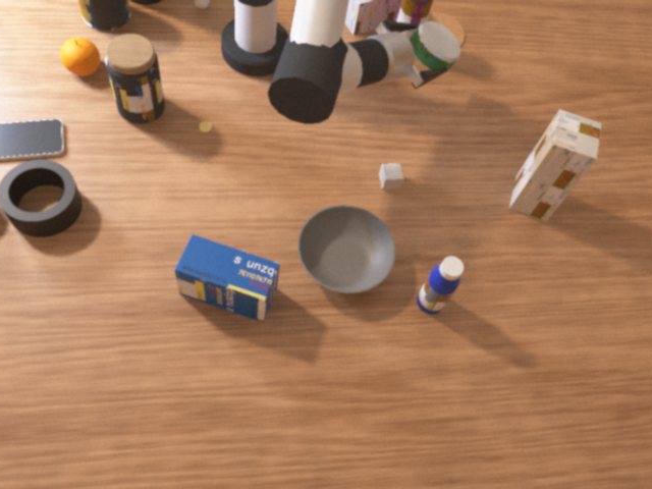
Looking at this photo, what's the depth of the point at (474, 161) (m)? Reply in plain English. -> The depth of the point at (474, 161) is 1.143 meters.
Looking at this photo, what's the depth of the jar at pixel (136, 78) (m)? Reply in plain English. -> The depth of the jar at pixel (136, 78) is 1.001 meters.
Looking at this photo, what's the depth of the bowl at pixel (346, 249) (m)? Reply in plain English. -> The depth of the bowl at pixel (346, 249) is 1.032 meters.
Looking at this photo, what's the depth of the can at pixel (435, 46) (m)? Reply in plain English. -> The depth of the can at pixel (435, 46) is 1.068 meters.
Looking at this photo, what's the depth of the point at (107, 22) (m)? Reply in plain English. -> The depth of the point at (107, 22) is 1.162 meters.
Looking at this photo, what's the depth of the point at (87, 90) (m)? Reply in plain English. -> The depth of the point at (87, 90) is 1.121 meters.
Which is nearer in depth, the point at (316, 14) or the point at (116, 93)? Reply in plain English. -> The point at (316, 14) and the point at (116, 93) differ in depth, and the closer of them is the point at (316, 14).
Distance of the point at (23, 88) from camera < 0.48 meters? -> No.
